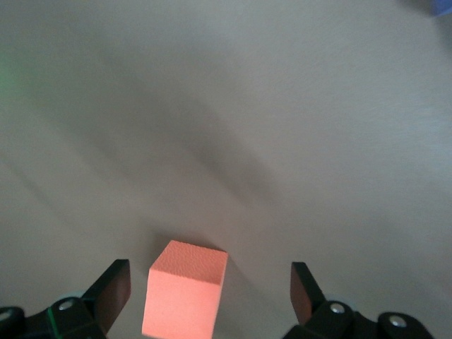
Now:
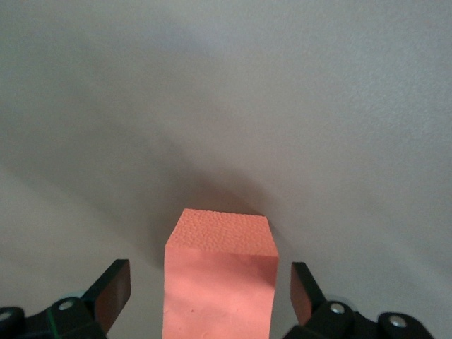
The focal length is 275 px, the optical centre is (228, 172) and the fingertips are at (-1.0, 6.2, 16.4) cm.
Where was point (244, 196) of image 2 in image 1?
[213, 236]
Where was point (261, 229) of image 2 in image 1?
[218, 264]
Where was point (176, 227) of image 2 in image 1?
[161, 254]
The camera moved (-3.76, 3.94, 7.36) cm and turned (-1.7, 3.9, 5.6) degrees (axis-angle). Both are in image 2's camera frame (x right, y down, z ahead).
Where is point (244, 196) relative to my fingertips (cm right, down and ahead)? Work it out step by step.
Match in image 1: (213, 236)
Lens distortion: small
With the camera's turn undone = (213, 236) rotated by (1.7, -3.9, -5.6) degrees = (200, 230)
Disparity in x = 200 - 244 = -44 px
Pixels from centre = 200 - 228 = -28 px
Depth = (focal length * move right - pixels from centre * move ahead) / disparity = (275 * (-3.76) - (-28) * 7.36) / (-44) = (-1034 - (-206.08)) / (-44) = -827.92 / (-44) = 18.8 cm
Right of the camera = (x - centre x) * depth / focal length = (244 - 228) * 18.8 / 275 = 1.1 cm
Down from the camera = (y - centre y) * depth / focal length = (196 - 172) * 18.8 / 275 = 1.6 cm
Offset = (right, down, depth) - fingertips = (1.1, 1.6, 18.8) - (-1.0, 6.2, 16.4) = (2.1, -4.6, 2.4) cm
Between the fingers? no
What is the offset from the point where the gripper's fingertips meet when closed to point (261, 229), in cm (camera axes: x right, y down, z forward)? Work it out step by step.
Match in image 1: (218, 264)
Lens distortion: small
With the camera's turn undone = (218, 264) rotated by (1.7, -3.9, -5.6) degrees = (208, 257)
Disparity in x = 208 - 261 = -53 px
Pixels from centre = 208 - 228 = -20 px
Depth = (focal length * move right - pixels from centre * move ahead) / disparity = (275 * (-3.76) - (-20) * 7.36) / (-53) = (-1034 - (-147.2)) / (-53) = -886.8 / (-53) = 16.7 cm
Right of the camera = (x - centre x) * depth / focal length = (261 - 228) * 16.7 / 275 = 2.0 cm
Down from the camera = (y - centre y) * depth / focal length = (229 - 172) * 16.7 / 275 = 3.5 cm
Offset = (right, down, depth) - fingertips = (2.0, 3.5, 16.7) - (-1.0, 6.2, 16.4) = (3.0, -2.7, 0.3) cm
Between the fingers? no
